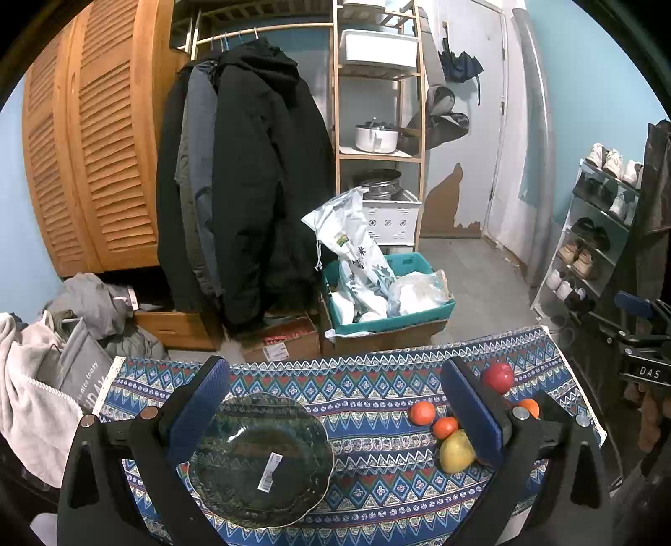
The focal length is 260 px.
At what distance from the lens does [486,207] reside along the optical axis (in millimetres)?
1709

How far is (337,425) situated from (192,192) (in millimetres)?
580

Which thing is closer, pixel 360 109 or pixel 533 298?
pixel 360 109

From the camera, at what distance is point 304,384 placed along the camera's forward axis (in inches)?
18.43

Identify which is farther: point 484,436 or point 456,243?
point 456,243

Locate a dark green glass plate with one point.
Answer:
(260,458)

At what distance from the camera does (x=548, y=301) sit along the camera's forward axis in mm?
1053

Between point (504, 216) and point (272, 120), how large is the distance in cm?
179.5

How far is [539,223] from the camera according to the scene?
46.13 inches

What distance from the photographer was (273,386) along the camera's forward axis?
466mm

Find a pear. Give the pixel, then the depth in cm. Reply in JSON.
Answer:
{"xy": [455, 452], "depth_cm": 29.9}

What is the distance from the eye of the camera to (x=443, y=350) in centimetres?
51.3

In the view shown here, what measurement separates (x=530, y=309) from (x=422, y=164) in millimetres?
1076

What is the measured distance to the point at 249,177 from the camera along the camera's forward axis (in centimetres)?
52.7

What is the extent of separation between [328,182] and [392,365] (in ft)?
1.814

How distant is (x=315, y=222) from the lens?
1.933 ft

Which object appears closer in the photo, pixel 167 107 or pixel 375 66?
pixel 167 107

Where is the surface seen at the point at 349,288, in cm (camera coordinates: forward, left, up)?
(70.1, -4.2, -1.3)

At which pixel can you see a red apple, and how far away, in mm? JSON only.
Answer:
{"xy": [497, 377], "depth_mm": 415}

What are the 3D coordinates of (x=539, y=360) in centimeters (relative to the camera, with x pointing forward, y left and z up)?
(46.6, -51.4, -19.3)
